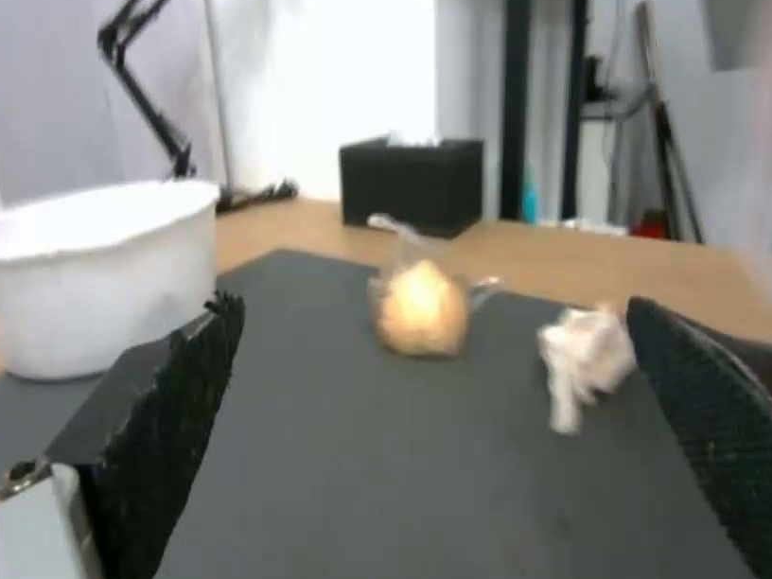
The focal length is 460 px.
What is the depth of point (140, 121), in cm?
113.4
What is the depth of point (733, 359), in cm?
9.0
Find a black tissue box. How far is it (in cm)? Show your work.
Position in the image: (428, 186)
Endpoints: (341, 185), (481, 189)
Apparent size = √((481 - 341)² + (189 - 185)²) = 140 px
Physical size ≈ 22.3 cm
Depth = focal length · physical size / apparent size = 460 · 22.3 / 140 = 73.3 cm
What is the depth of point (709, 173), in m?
2.51
